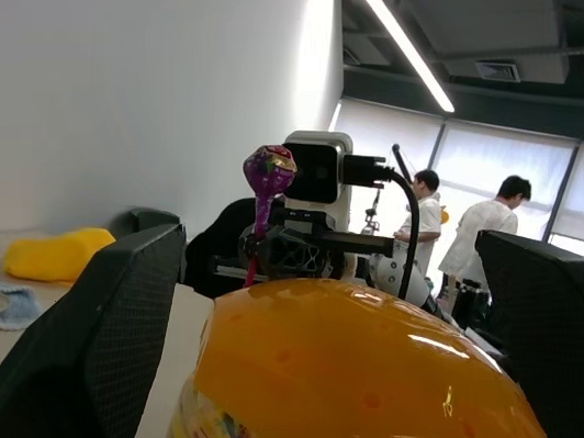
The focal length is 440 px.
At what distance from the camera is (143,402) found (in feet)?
0.26

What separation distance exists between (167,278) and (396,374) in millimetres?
69

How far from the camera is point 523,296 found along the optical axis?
8.4cm

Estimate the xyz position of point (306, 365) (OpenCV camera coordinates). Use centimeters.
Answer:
(0.4, 4.0, 11.9)

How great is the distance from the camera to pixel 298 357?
0.12 metres

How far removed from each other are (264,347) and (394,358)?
38 millimetres

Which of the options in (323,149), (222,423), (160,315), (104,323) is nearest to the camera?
(104,323)

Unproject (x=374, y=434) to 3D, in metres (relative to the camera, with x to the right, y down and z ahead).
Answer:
(0.020, 0.053, 0.106)

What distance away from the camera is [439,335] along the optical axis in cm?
14.6

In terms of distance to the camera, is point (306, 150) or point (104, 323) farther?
point (306, 150)

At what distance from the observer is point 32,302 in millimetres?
594

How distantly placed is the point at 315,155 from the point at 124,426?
0.24 meters

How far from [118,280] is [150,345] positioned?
2.0 cm

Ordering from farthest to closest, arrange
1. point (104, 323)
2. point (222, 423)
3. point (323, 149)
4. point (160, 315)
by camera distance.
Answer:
1. point (323, 149)
2. point (222, 423)
3. point (160, 315)
4. point (104, 323)

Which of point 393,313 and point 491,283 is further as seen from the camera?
point 393,313

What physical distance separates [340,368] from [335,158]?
0.614 ft

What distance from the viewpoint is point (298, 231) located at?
26.4cm

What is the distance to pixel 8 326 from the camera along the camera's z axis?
0.51 metres

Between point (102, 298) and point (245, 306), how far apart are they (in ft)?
0.28

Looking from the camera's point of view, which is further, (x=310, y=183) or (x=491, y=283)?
(x=310, y=183)

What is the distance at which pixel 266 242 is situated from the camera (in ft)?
0.72

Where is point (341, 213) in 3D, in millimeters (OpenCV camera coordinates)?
(33, -4, 293)

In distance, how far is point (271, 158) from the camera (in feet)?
0.69
